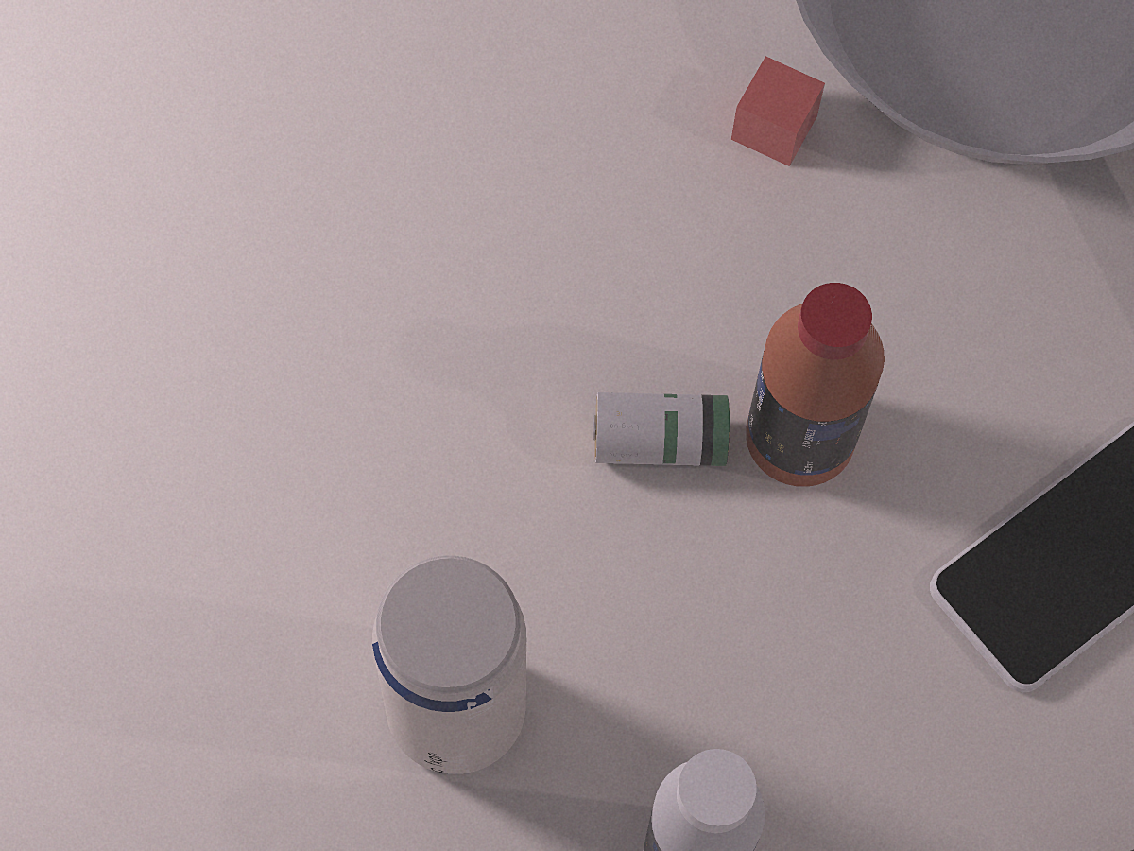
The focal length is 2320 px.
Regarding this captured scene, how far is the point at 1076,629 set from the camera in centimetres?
105.3

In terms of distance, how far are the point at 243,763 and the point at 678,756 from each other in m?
0.19

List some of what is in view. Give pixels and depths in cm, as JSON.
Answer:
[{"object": "block", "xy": [777, 111], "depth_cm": 112.6}, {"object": "bottle", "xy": [815, 387], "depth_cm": 99.3}]

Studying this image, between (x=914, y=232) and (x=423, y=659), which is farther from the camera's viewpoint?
(x=914, y=232)

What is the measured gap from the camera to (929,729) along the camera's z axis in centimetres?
104.2

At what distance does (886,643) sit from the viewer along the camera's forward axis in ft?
3.47

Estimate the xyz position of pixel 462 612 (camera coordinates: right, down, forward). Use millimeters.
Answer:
(-42, 75, 925)

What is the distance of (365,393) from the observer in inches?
43.30

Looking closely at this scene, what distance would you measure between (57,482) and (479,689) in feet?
0.89

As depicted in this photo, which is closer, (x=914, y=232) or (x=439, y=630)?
(x=439, y=630)

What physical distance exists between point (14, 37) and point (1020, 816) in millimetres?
623

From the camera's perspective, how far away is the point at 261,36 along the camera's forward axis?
3.851 ft

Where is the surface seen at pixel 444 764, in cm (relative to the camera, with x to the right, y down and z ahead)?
(-5.3, 14.8, 100.9)

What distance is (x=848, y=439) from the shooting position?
3.425 ft

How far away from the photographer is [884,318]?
44.10 inches

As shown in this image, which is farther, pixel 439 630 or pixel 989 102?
pixel 989 102

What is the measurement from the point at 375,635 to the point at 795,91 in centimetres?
36.6

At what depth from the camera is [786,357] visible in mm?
995
